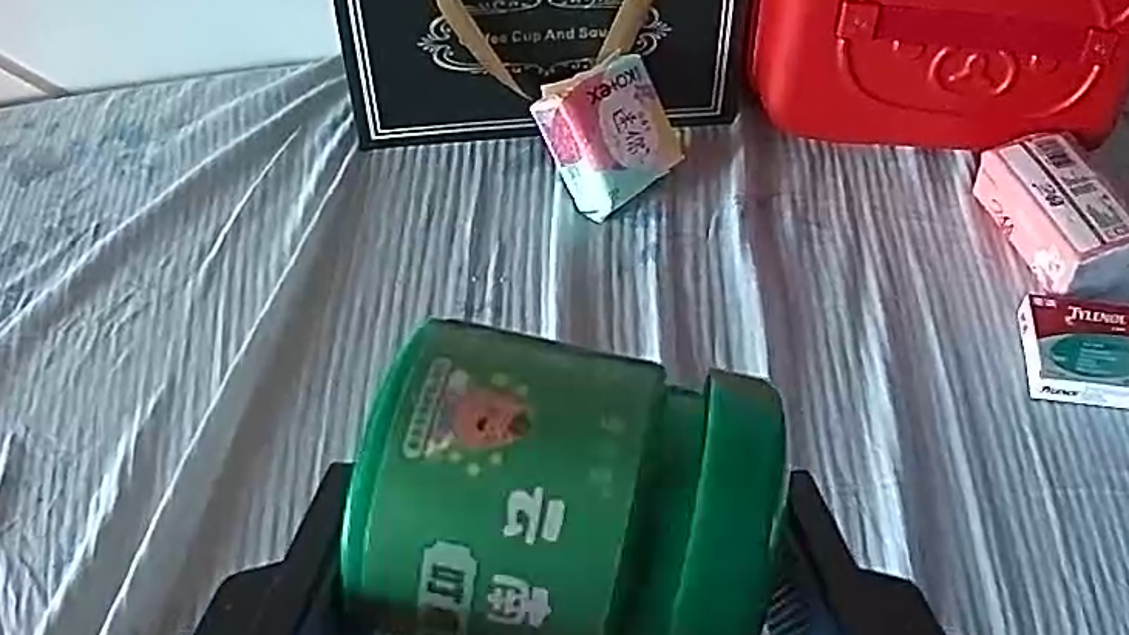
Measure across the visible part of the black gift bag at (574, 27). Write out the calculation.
True size ≈ 28.6 cm
Endpoints: (333, 4), (743, 44)
Size in the image = sqrt((743 - 333)^2 + (44 - 4)^2) = 412 px
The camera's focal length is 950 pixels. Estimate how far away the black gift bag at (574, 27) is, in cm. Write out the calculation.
Depth = focal length * true size / size in the image = 950 * 28.6 / 412 = 65.9 cm
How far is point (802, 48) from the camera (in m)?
0.610
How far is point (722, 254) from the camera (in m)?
0.622
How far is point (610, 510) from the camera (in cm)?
8.9
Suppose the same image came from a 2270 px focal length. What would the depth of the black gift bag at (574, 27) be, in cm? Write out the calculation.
Depth = focal length * true size / size in the image = 2270 * 28.6 / 412 = 157.6 cm
